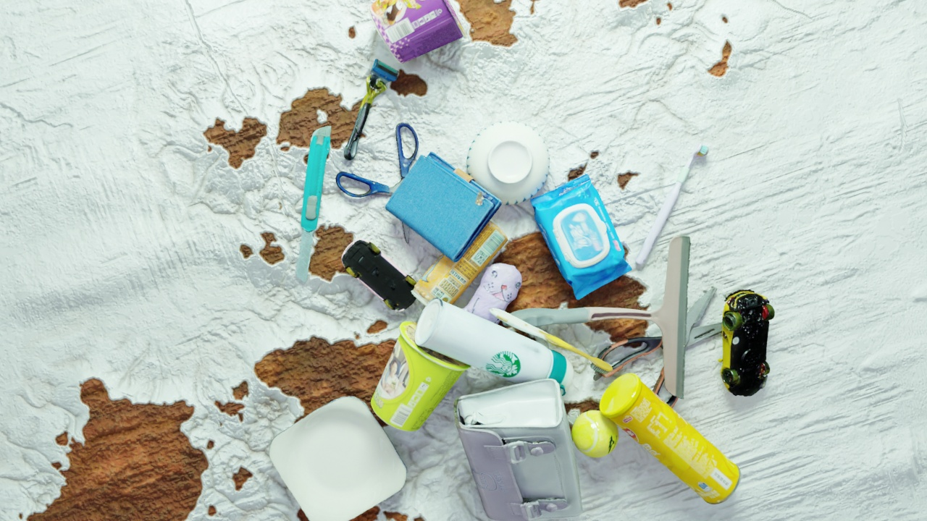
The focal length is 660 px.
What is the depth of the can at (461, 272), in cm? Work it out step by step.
Opposite edges: (497, 225), (423, 303)
Physical span across the line of sight ≈ 14.9 cm
Span in the image = √((497 − 423)² + (303 − 225)²) = 108 px
Distance = focal length × physical span / span in the image = 660 × 14.9 / 108 = 91.1 cm
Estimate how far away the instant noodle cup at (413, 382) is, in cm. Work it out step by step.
Opposite edges: (440, 354), (384, 422)
Physical span across the line of sight ≈ 12.2 cm
Span in the image = √((440 − 384)² + (422 − 354)²) = 88 px
Distance = focal length × physical span / span in the image = 660 × 12.2 / 88 = 91.5 cm
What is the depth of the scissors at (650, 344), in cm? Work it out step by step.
Opposite edges: (594, 368), (711, 302)
Physical span across the line of sight ≈ 19.3 cm
Span in the image = √((711 − 594)² + (368 − 302)²) = 134 px
Distance = focal length × physical span / span in the image = 660 × 19.3 / 134 = 95.1 cm
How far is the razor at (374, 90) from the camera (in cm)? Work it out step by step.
Opposite edges: (387, 64), (349, 159)
Physical span across the line of sight ≈ 14.2 cm
Span in the image = √((387 − 349)² + (159 − 64)²) = 102 px
Distance = focal length × physical span / span in the image = 660 × 14.2 / 102 = 91.9 cm
